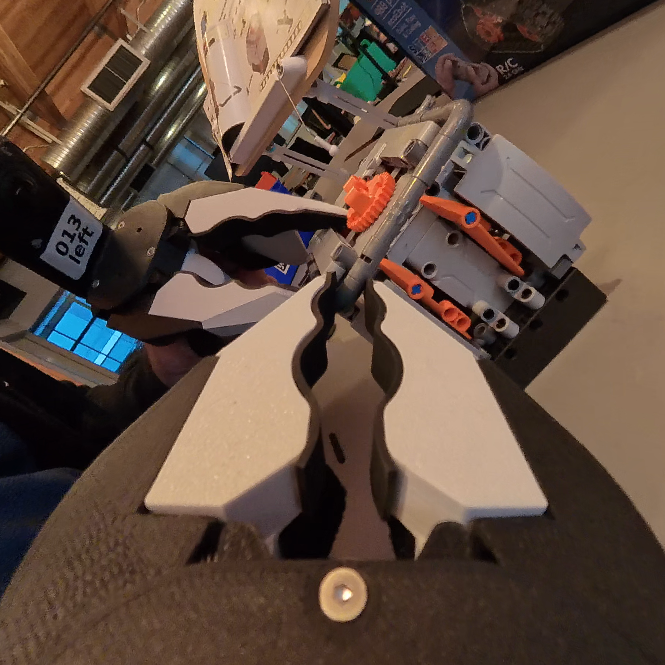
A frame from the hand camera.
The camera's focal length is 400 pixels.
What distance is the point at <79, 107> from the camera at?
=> 171.7in
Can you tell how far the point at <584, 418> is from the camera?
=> 6.1in
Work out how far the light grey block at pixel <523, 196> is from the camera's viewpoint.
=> 5.7in
